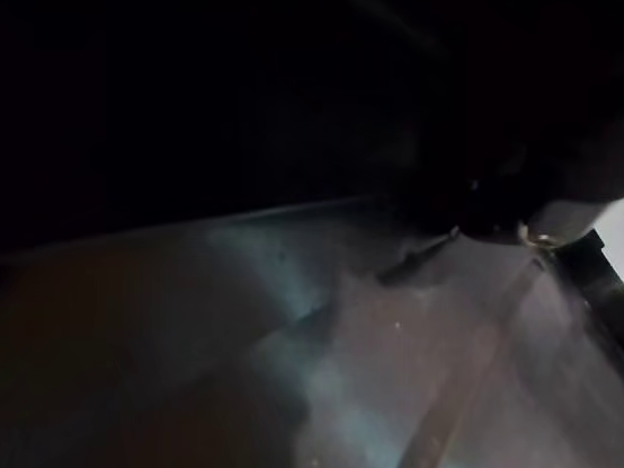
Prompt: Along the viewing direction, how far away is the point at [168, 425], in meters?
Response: 0.044 meters

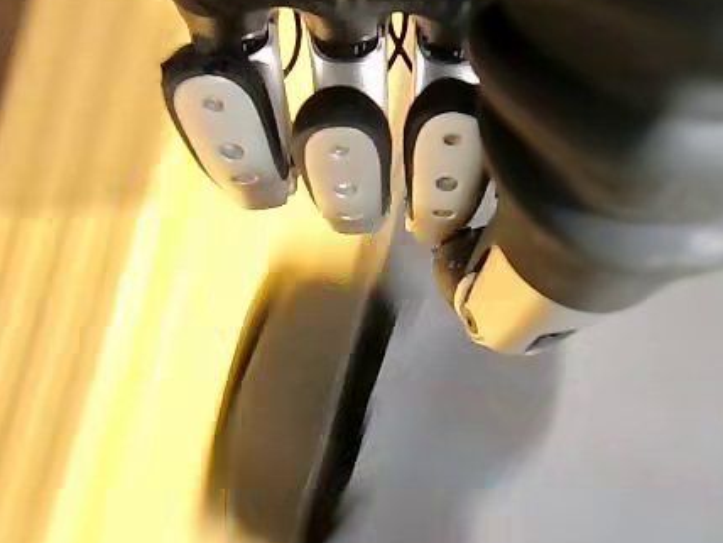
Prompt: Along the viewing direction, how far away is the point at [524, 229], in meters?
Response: 0.066 meters

